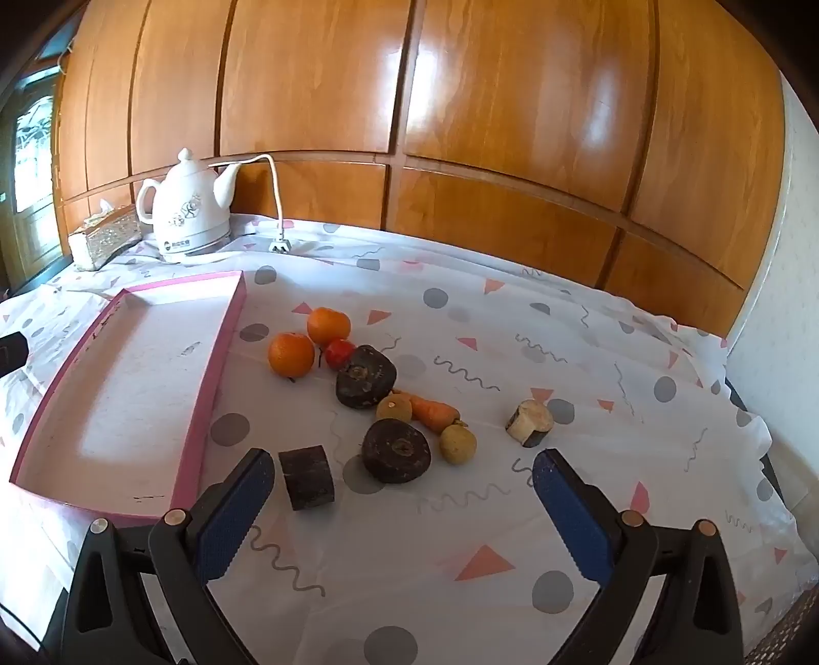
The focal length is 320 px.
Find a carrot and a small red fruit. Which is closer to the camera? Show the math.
Carrot: pixel (436, 414), depth ≈ 22.7 cm
Small red fruit: pixel (339, 349), depth ≈ 26.1 cm
Compare the depths: 22.7 < 26.1
Closer to the camera: carrot
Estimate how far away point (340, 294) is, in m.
0.371
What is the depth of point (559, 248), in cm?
44.7
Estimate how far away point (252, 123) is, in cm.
41.4
